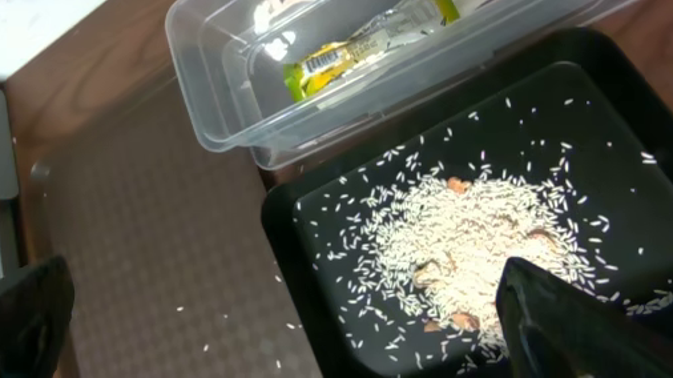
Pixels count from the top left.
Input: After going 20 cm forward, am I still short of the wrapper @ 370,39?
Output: yes
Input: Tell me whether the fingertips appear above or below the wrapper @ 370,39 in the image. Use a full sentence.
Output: In the image, the fingertips are below the wrapper @ 370,39.
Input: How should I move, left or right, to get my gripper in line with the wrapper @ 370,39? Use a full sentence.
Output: To line up with the wrapper @ 370,39, the gripper must shift right.
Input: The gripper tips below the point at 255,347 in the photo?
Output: No.
